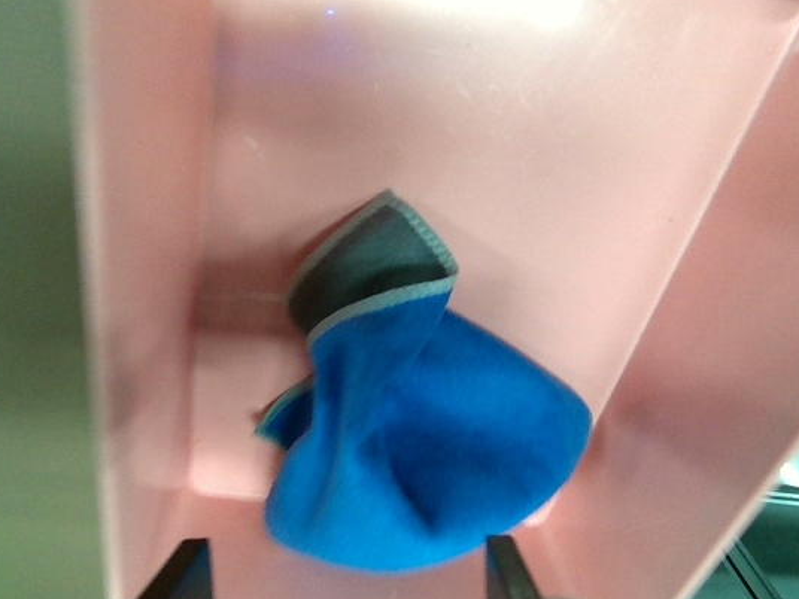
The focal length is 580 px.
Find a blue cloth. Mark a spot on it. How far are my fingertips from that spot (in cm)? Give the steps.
Where the fingertips would meet: at (350, 553), depth ≈ 16.4 cm
Blue cloth: at (425, 437), depth ≈ 24.7 cm
Forward = object depth - fingertip depth = 24.7 - 16.4 = 8.3 cm
Right of the fingertips ≈ 2.7 cm
Down from the fingertips ≈ -2.0 cm
Total distance = √(forward² + right² + down²) = √(8.3² + 2.7² + (-2.0)²) = 9.0 cm
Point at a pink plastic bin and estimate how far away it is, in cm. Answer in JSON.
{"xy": [631, 155], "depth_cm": 24.1}
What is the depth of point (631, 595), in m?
0.278
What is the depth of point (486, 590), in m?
0.154
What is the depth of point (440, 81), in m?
0.222
